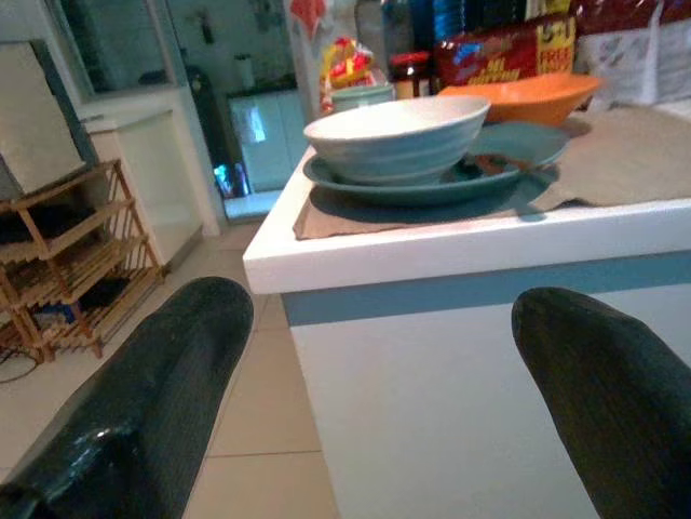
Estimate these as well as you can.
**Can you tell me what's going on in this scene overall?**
A gripper with two dark fingers is facing the corner of a white counter with a blue-grey stripe along its side. Dishes sit on a brown mat on the counter, with jars and food packets behind them. To the left there is a tiled floor, a rack and a doorway leading into another room.

**From where this photo was taken, how far away is the teal plate @ (509, 146) in cm? Number only.**
42.0

**Tell me if the spot at pixel (349, 61) is beyond 46cm from the camera.**
yes

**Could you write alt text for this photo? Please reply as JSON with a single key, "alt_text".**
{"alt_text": "Two dark gripper fingers in front of a white counter holding dishes, jars and food packets, with a wooden rack and an open doorway to the left."}

**i need the depth for the pale bowl @ (393, 135)
In cm, please. Number only.**
30.8

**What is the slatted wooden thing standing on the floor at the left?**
a shelf rack

